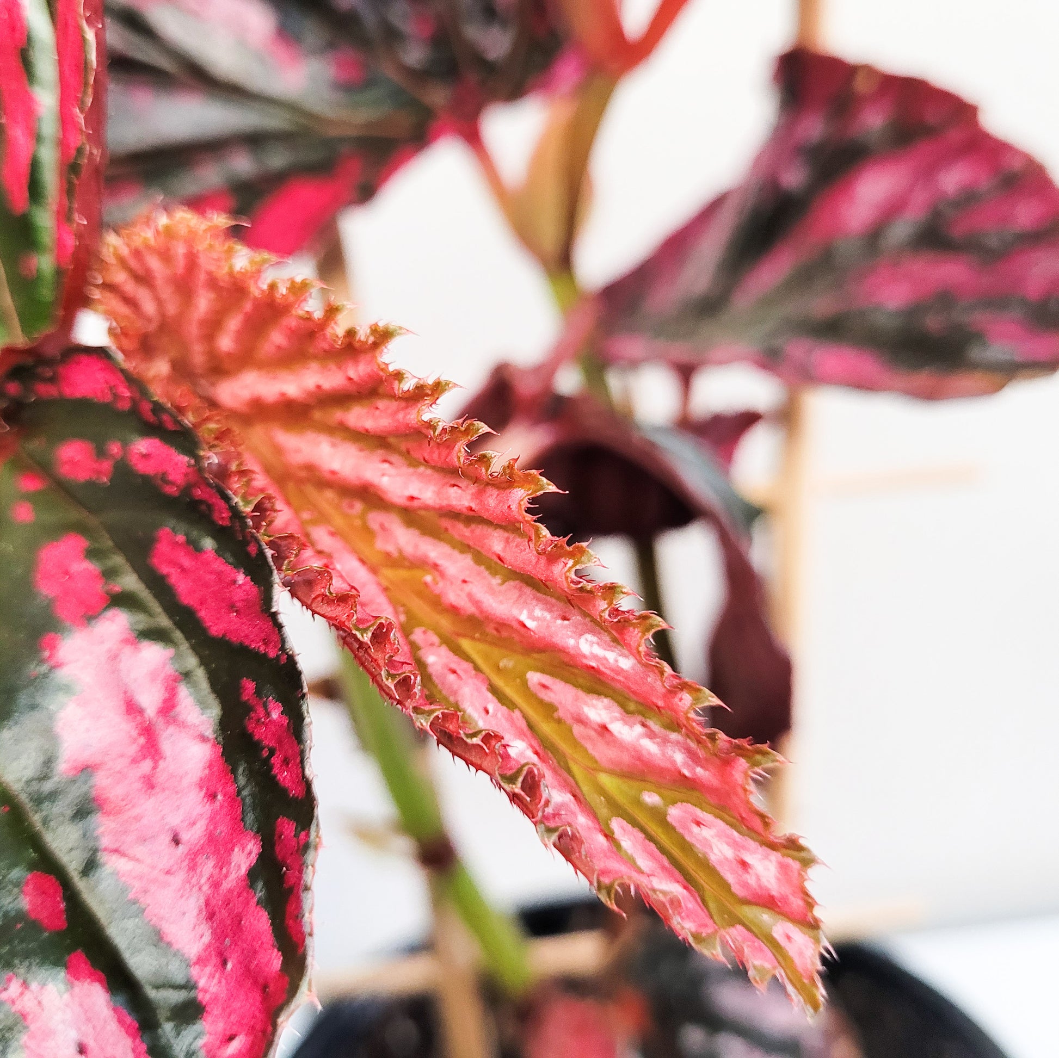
[request] How much is the distance from the green stem located at column 431, row 828 to the leaf underside located at column 460, row 593?
a) 4.9 centimeters b) 9.8 centimeters
[reply] b) 9.8 centimeters
[request] What's farther from the viewpoint: the leaf underside located at column 460, row 593 or the green stem located at column 431, row 828?
a) the green stem b) the leaf underside
[reply] a) the green stem
[request] Depth of point column 50, row 622 from the viewer?
a) 4.6 centimeters b) 9.9 centimeters
[reply] b) 9.9 centimeters
[request] Measure point column 712, row 74 to the wooden stake located at column 790, row 580, straight line.
a) 4.5 centimeters b) 13.2 centimeters c) 22.7 centimeters d) 7.7 centimeters
[reply] b) 13.2 centimeters
[request] How far do you reckon point column 450, row 285 is from point column 911, row 1?
a) 21.4 centimeters b) 12.9 centimeters
[reply] b) 12.9 centimeters
